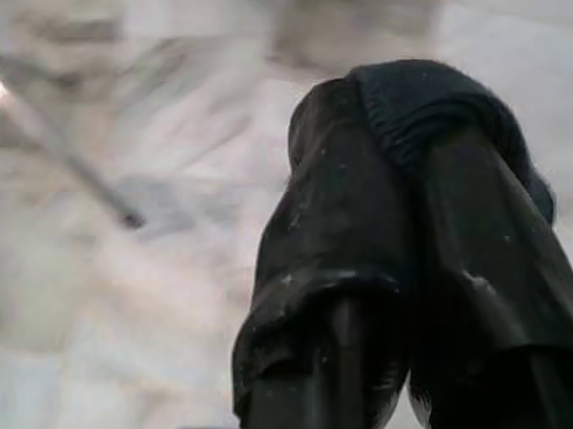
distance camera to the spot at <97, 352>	98 cm.
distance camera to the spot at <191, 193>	102 cm.
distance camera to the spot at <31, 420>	99 cm.
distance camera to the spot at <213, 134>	105 cm.
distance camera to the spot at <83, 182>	94 cm.
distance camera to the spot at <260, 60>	107 cm.
